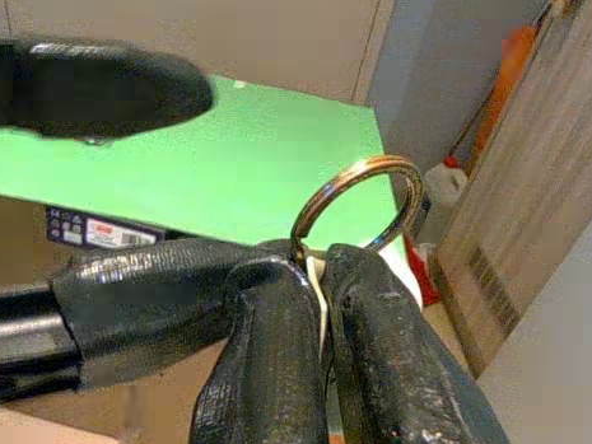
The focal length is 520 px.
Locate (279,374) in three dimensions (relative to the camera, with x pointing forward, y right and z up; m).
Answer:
(0.063, -0.002, -0.019)

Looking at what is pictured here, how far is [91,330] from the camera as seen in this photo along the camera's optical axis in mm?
93

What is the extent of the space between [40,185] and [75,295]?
54.2cm

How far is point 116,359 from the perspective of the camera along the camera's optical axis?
3.83 inches

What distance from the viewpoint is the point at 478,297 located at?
3.725ft

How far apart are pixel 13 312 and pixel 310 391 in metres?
0.06

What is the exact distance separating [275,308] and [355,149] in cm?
74.5

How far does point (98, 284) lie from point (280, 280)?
34 millimetres

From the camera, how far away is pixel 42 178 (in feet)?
1.90

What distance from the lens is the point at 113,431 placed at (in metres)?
0.91

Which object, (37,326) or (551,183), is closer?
(37,326)

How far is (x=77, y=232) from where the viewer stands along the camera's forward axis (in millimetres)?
563

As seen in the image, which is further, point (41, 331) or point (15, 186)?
point (15, 186)

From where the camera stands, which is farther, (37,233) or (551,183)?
(551,183)

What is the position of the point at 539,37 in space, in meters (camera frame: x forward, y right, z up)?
(1.032, 0.475, 0.361)

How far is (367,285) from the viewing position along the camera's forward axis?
0.08 meters

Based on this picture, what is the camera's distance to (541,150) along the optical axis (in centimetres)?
98.7
